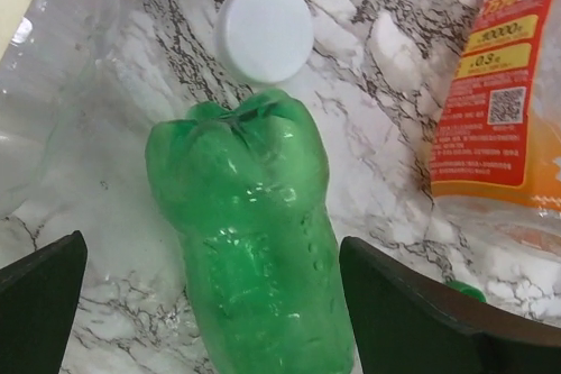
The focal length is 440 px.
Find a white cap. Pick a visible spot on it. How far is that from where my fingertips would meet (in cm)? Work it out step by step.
Where the fingertips would meet: pixel (211, 246), depth ≈ 14.9 cm
White cap: pixel (263, 32), depth ≈ 17.1 cm
Ahead = object depth − fingertip depth = 17.1 − 14.9 = 2.2 cm
Right of the fingertips ≈ 1.9 cm
Down from the fingertips ≈ -8.1 cm
Straight-line distance = √(ahead² + right² + down²) = √(2.2² + 1.9² + (-8.1)²) = 8.6 cm
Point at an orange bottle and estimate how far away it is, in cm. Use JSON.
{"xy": [514, 107], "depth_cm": 17.0}
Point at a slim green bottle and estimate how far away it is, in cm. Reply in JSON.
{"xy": [251, 275], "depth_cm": 14.2}
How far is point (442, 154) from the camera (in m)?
0.198
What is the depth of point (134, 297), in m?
0.190
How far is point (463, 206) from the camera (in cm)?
19.4
